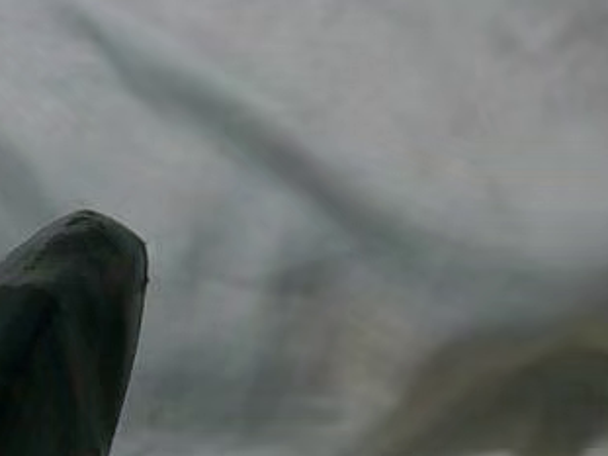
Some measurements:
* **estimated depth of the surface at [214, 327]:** 18.6cm
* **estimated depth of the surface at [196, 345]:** 18.7cm
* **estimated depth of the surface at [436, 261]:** 17.1cm
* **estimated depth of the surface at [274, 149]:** 18.4cm
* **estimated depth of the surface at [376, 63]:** 19.3cm
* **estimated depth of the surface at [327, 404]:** 18.3cm
